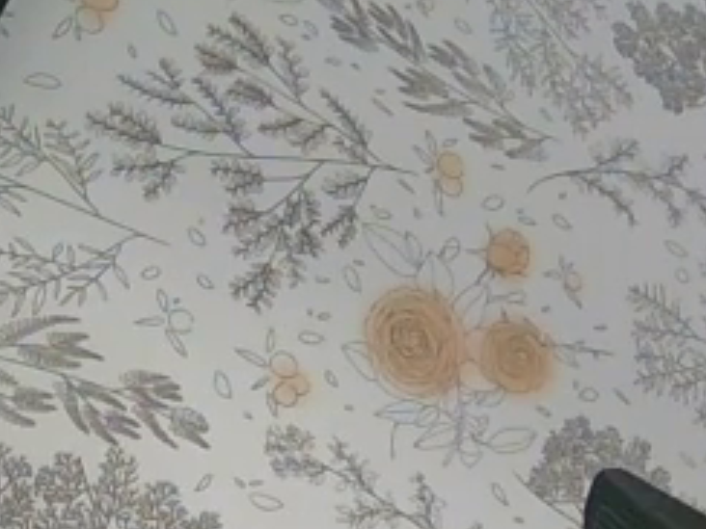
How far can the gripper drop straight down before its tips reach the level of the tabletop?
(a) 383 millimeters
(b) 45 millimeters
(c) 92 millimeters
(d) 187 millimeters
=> (d)
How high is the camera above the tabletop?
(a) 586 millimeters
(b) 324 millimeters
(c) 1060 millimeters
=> (b)
